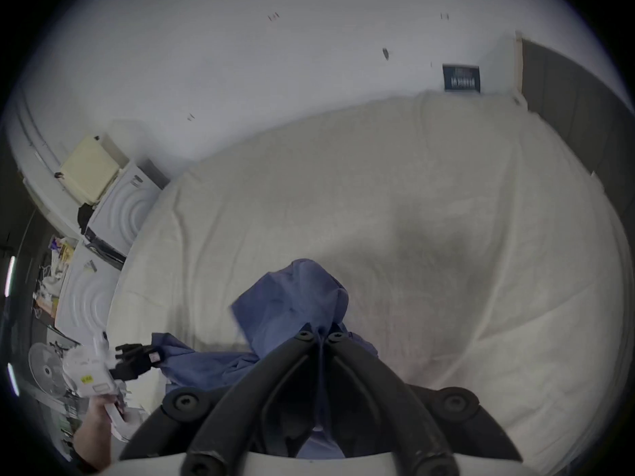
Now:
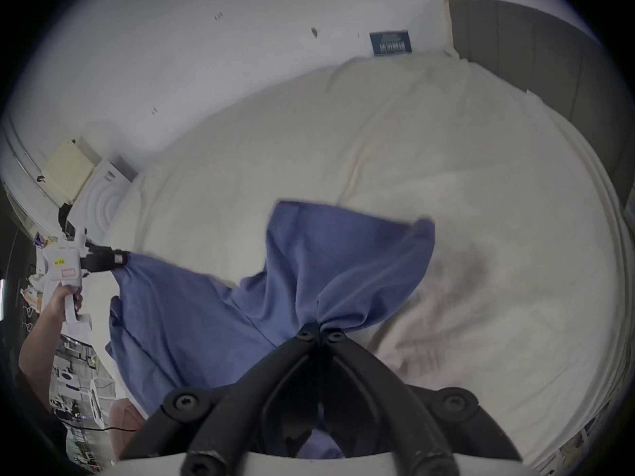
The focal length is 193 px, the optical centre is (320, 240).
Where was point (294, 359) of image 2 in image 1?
on the gripper
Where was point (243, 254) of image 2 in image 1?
hidden
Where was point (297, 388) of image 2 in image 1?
on the gripper
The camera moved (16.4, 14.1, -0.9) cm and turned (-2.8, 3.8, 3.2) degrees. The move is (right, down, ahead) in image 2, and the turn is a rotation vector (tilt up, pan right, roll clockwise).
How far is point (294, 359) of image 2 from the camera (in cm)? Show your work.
In image 1: it moves with the camera, so can't triangulate
Estimated depth: about 7.3 cm
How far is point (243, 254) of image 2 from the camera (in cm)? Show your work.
In image 1: hidden, so can't triangulate
Estimated depth: about 22.5 cm
